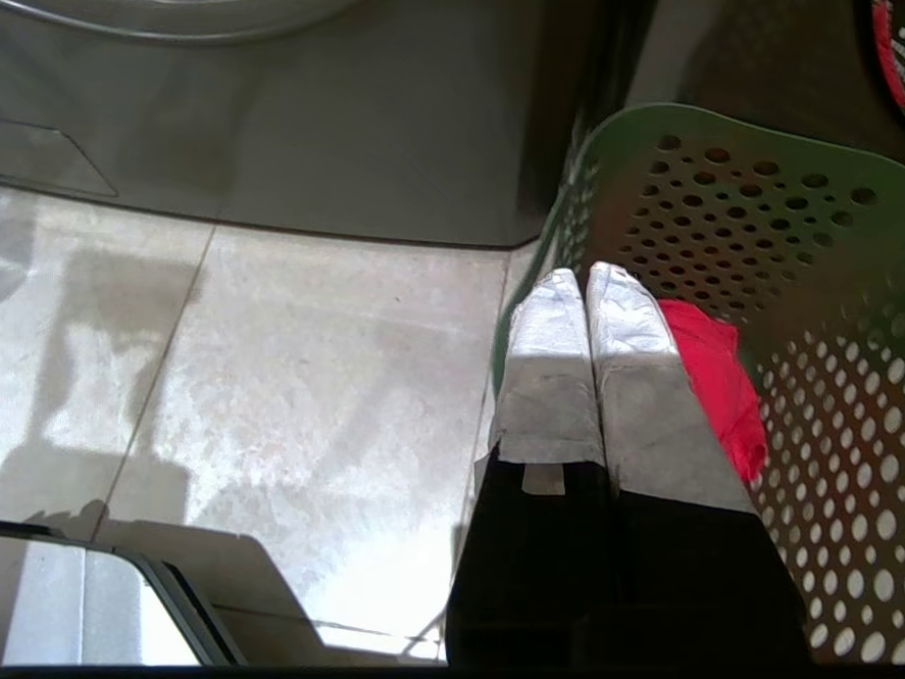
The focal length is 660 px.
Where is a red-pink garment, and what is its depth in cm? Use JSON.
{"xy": [716, 382], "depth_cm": 69.6}
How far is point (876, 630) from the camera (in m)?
0.433
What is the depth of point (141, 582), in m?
0.383
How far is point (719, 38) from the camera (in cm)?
43.4
